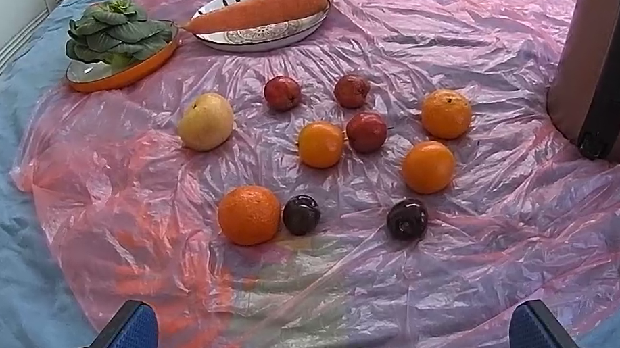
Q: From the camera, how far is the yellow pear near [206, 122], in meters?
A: 0.345m
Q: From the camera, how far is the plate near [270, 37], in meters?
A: 0.496m
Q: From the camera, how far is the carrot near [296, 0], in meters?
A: 0.500m
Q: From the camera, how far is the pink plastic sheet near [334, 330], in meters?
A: 0.239m
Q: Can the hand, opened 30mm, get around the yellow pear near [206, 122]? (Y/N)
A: N
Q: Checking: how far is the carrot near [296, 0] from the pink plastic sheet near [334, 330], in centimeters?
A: 42.0cm
